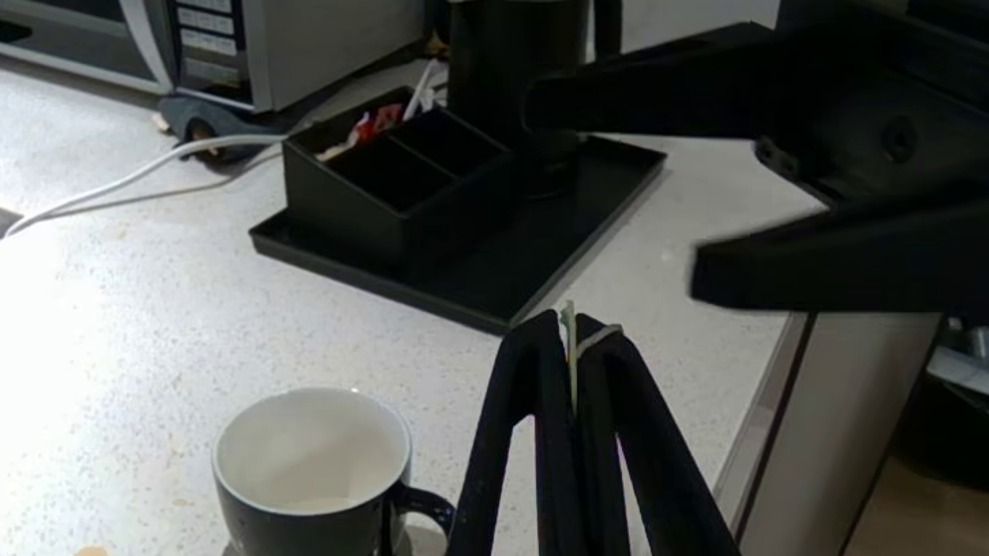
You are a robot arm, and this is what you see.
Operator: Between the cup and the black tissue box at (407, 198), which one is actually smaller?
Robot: The cup
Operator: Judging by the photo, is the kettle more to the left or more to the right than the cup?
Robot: Right
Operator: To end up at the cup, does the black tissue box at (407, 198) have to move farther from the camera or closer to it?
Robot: Closer
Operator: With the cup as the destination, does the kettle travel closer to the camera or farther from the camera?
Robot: Closer
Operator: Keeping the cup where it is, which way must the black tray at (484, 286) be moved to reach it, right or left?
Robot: Left
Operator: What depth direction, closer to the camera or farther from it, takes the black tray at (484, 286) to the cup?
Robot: Closer
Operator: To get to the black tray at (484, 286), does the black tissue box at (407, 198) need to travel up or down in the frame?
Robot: Down
